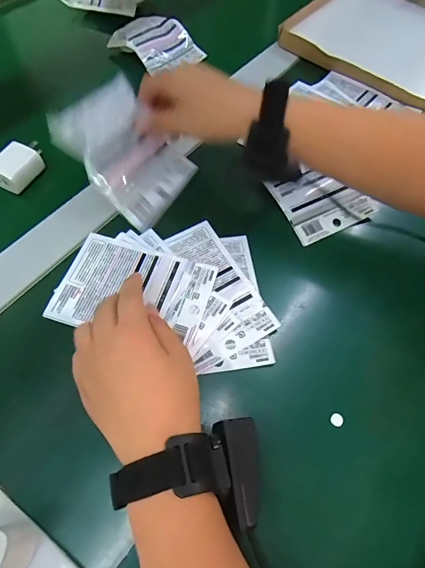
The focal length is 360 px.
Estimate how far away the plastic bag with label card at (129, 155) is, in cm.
36.5
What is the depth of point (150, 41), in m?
0.521
